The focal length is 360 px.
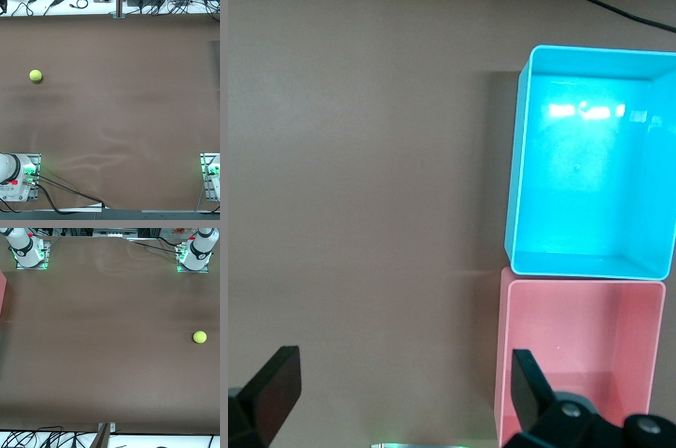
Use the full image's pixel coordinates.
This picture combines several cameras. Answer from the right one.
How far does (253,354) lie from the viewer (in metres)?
0.645

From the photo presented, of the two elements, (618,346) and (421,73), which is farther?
(618,346)

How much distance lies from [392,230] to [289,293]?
0.719ft

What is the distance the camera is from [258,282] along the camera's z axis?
622mm

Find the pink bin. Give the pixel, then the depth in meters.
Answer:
[580, 355], 0.684 meters

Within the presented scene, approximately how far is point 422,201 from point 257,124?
0.987ft

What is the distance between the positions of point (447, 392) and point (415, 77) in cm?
56.7

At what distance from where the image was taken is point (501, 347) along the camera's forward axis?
2.045 ft

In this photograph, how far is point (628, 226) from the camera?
0.649 meters

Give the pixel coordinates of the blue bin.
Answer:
[599, 158]

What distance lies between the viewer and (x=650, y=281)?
0.566 m

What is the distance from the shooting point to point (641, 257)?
61.8 centimetres

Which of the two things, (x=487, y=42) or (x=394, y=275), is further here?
(x=394, y=275)

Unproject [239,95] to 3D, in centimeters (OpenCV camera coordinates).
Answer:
(-34.6, -20.9, 56.8)

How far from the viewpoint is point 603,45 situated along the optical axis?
0.591m

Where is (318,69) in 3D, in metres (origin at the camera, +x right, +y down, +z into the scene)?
(-0.216, -0.249, 0.569)

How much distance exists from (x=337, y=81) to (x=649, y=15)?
0.508 metres

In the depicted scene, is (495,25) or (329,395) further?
(329,395)

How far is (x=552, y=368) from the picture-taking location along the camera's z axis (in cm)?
68.6
